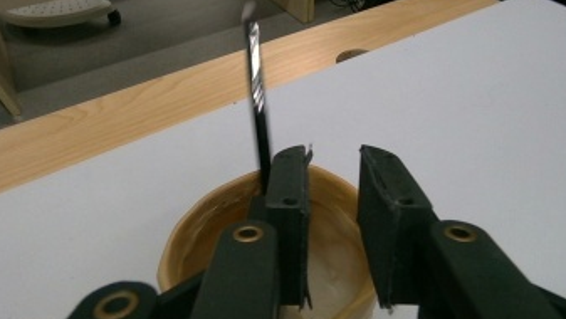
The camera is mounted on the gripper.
Operator: What distance separates the spot at column 141, row 190 from the pot seen at column 192, row 235?
Robot: Somewhere around 11.9 centimeters.
Operator: So how far away from us is the spot at column 89, row 22 in this picture?
Robot: It's about 164.0 centimeters away.
Operator: Along the viewing direction, how far away is the pot seen at column 192, row 235?
Robot: Roughly 13.2 centimeters.
Operator: Which of these is closer to the viewer: the spot at column 242, row 195 or the spot at column 163, row 126?
Robot: The spot at column 242, row 195 is the nearer one.
Operator: What's the camera's distance to the spot at column 141, row 190?
Robot: About 23.6 centimeters.
